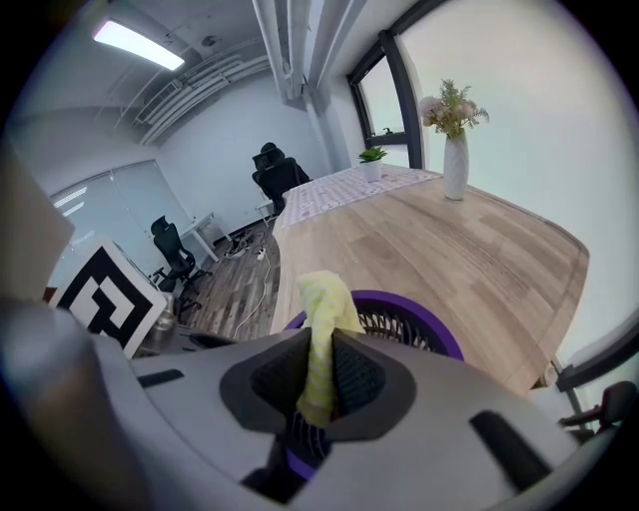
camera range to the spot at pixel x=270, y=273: 1.67 metres
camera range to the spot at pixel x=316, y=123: 2.01 metres
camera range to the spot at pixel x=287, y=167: 1.49 metres
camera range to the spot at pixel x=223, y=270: 2.13 metres
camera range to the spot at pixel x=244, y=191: 2.70 metres
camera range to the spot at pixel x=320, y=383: 0.09 metres
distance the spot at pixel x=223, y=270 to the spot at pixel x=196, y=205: 1.84 metres
